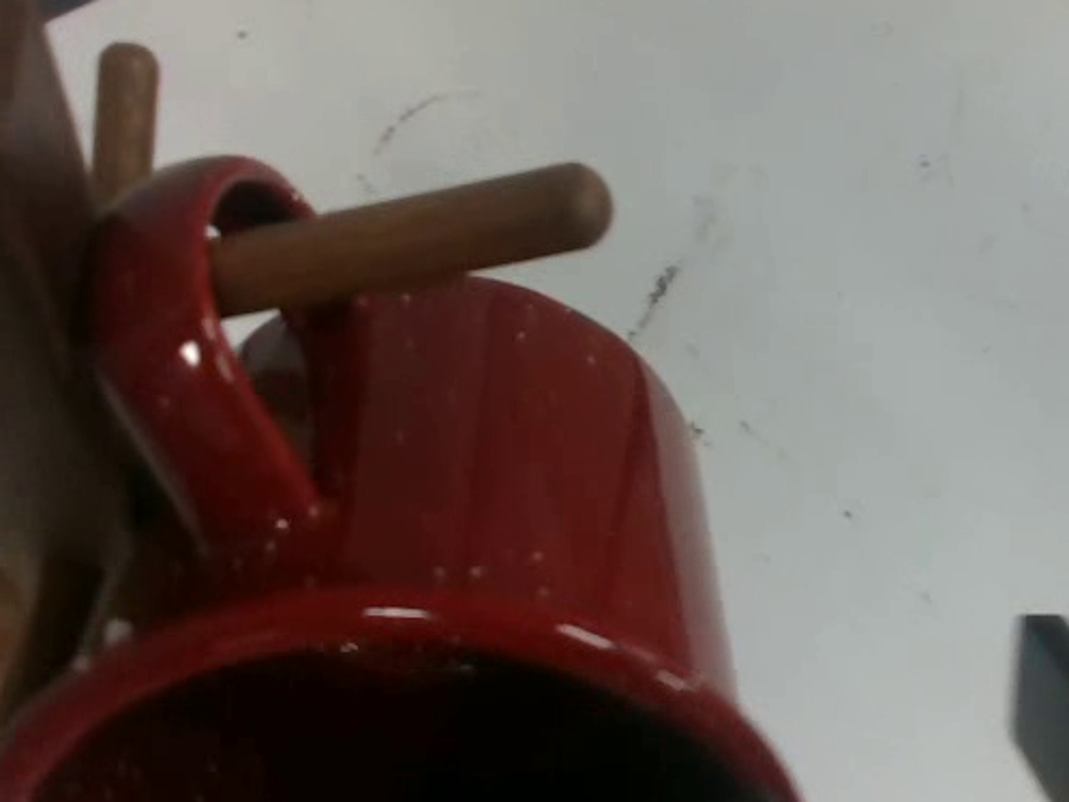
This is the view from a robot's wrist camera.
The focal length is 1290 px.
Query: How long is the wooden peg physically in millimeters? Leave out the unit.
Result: 46
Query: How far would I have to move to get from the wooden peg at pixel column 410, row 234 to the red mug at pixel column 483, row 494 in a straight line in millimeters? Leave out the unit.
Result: 35
